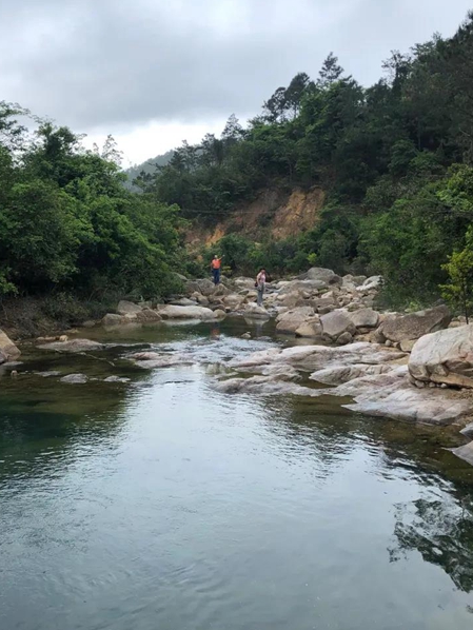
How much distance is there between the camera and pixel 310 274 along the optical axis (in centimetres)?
4048

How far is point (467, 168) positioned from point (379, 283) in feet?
35.5

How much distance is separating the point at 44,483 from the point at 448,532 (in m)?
4.86

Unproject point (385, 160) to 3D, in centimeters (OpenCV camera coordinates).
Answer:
(1161, -1209, 4854)

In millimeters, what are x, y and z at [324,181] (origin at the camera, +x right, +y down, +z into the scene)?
(7906, -11942, 55344)

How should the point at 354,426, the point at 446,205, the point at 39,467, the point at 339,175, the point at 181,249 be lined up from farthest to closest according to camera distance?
the point at 339,175, the point at 181,249, the point at 446,205, the point at 354,426, the point at 39,467

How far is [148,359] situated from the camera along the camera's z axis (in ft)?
55.8

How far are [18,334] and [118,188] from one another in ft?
35.5

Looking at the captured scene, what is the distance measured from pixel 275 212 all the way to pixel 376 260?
128ft

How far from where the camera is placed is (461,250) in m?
14.4

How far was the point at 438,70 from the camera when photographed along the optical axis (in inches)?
1650

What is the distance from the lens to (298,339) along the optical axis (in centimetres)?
2137

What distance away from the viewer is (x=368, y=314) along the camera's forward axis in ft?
70.4

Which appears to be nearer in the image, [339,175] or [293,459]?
[293,459]

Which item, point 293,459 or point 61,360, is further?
point 61,360

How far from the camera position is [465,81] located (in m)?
37.5

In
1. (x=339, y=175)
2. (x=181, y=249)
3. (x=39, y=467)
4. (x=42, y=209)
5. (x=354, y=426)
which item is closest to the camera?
(x=39, y=467)

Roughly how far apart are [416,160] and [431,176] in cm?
1164

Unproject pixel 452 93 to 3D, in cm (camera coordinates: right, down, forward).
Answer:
(1404, -1444, 4042)

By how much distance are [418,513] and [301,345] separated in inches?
501

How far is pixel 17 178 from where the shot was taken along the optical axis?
21.2 m

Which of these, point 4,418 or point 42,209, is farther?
point 42,209

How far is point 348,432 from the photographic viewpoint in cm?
1033
